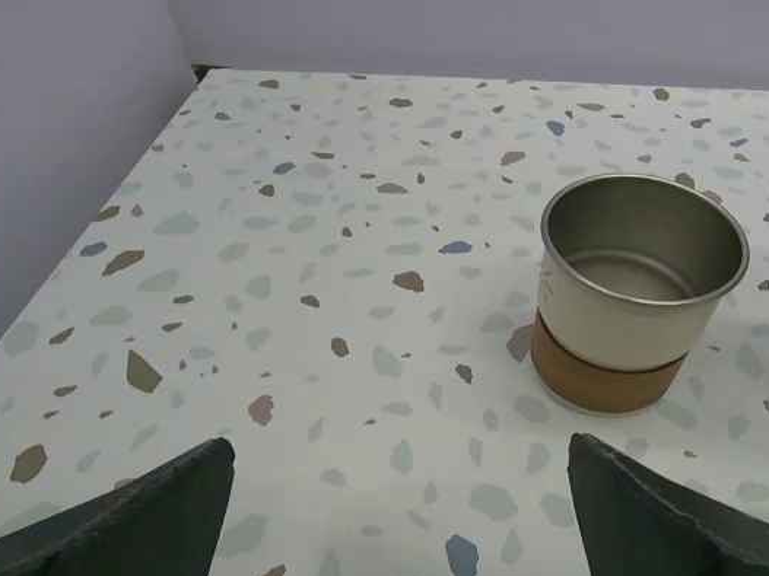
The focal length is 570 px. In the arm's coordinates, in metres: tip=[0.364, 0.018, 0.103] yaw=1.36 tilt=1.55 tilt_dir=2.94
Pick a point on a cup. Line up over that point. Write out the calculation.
Cup: at (647, 254)
Going straight down, the gripper lands at: (421, 574)
Gap right in the picture ≈ 0.106 m
Gap up in the picture ≈ 0.128 m
Picture right, in the arm's axes = (cos(yaw), sin(yaw)) = (cos(1.36), sin(1.36)) = (0.209, 0.978)
Picture up, in the arm's axes = (-sin(yaw), cos(yaw)) = (-0.978, 0.209)
Move = gap right × picture right + gap up × picture up = 0.106 × (0.209, 0.978) + 0.128 × (-0.978, 0.209) = (-0.103, 0.130) m
New position = tip + move = (0.364, 0.018) + (-0.103, 0.130) = (0.261, 0.148) m
Distance to move = √((-0.103)² + 0.130²) = 0.166 m
Already lined up (within 0.02 m)? 0.166 ≥ 0.02, so no
